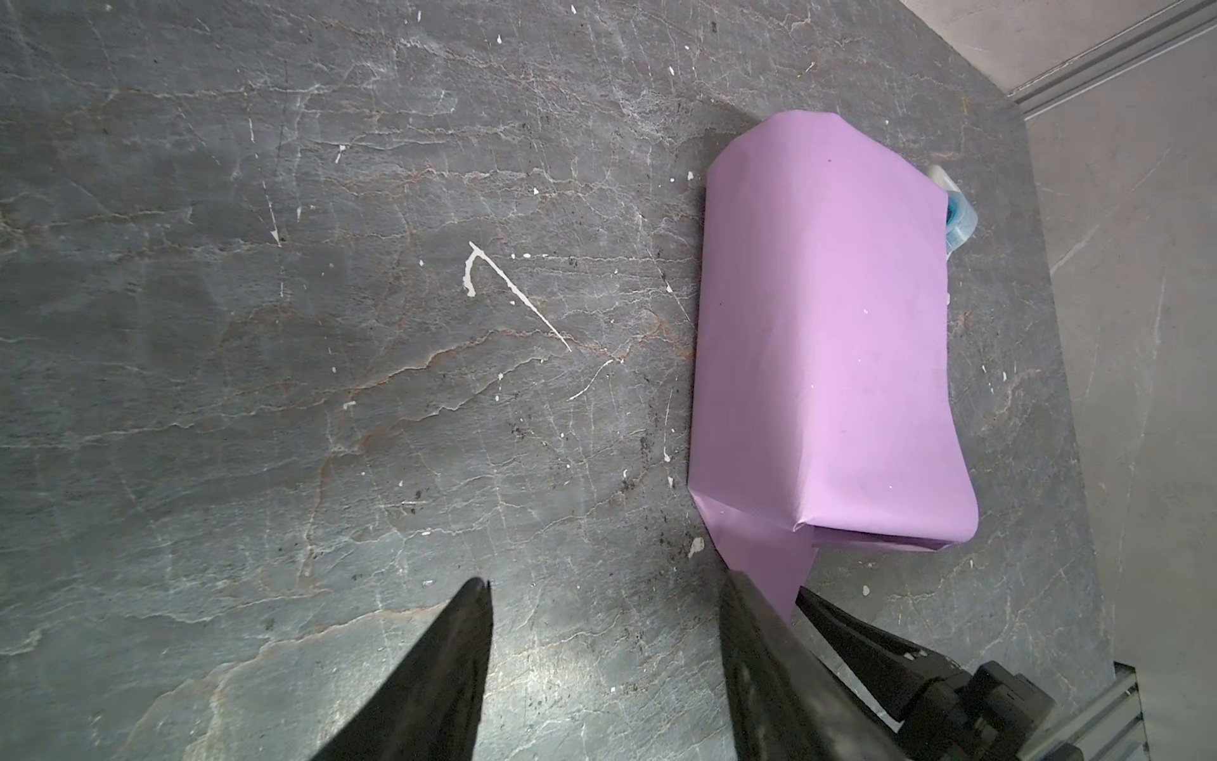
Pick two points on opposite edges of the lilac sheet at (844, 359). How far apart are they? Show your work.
True span ≈ 14.6 cm
Edge pixels: (695, 374), (946, 349)
Apparent span = √((946 − 695)² + (374 − 349)²) = 252 px
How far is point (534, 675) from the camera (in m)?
0.193
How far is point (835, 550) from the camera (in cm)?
29.8
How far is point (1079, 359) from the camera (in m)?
0.575
